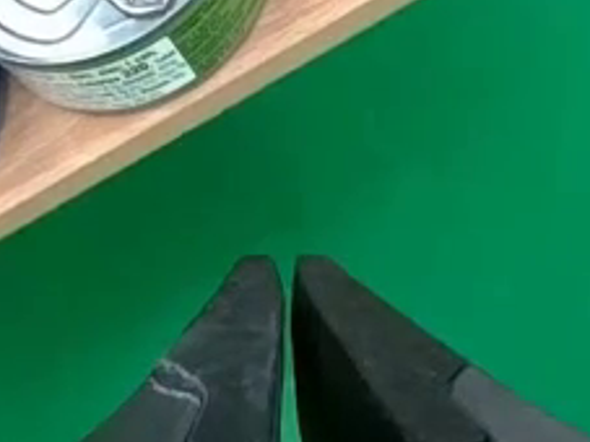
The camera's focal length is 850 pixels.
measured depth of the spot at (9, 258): 38.9 cm
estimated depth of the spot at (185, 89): 21.4 cm
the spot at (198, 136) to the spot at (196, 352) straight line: 31.4 cm
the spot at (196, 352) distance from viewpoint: 7.8 cm
